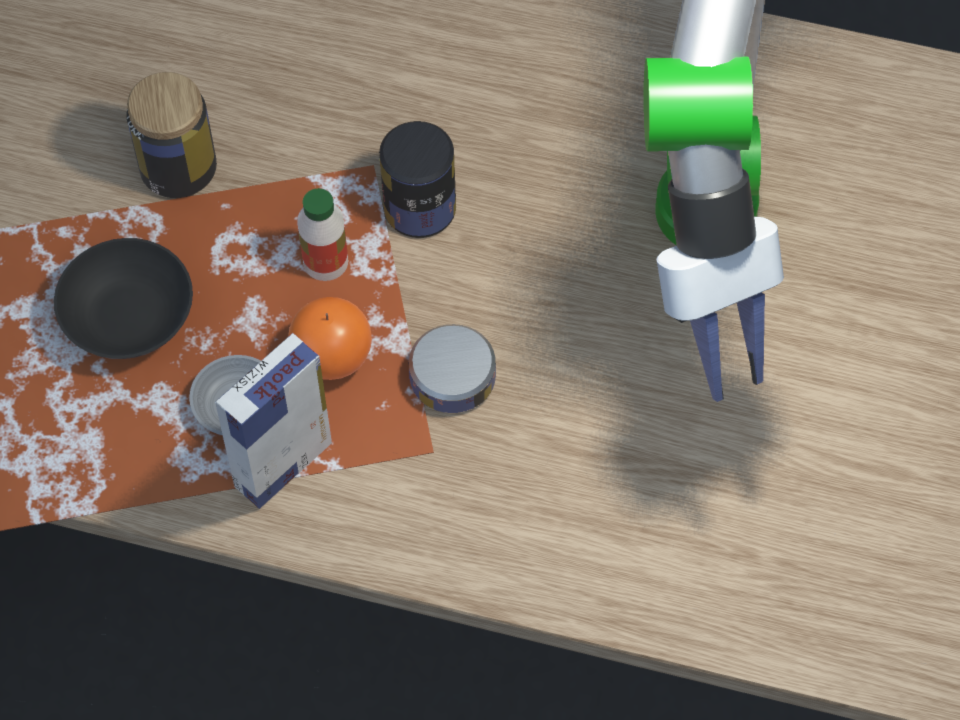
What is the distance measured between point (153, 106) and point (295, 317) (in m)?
0.258

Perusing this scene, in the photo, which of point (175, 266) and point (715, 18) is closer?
point (715, 18)

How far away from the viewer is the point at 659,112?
2051 mm

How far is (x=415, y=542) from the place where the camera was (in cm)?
235.2

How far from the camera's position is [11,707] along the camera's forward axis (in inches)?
128.80

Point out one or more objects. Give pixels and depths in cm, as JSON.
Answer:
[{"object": "bottle", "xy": [322, 236], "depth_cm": 241.8}, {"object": "bowl", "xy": [123, 298], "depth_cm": 247.8}]

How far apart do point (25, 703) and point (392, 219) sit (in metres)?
1.104

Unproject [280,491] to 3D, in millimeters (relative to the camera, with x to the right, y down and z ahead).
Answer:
(-192, 127, 2380)

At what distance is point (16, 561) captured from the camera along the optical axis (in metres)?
3.373

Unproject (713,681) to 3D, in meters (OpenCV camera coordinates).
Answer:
(0.218, 0.300, 2.300)

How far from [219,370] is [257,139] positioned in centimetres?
28.2

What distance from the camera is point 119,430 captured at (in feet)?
7.912

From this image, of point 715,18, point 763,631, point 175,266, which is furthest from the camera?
point 175,266

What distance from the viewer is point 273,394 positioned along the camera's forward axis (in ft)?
7.306

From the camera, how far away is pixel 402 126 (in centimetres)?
244.8

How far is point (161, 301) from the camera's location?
247.6 centimetres

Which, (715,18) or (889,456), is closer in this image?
(715,18)

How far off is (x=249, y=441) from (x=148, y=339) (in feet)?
0.840
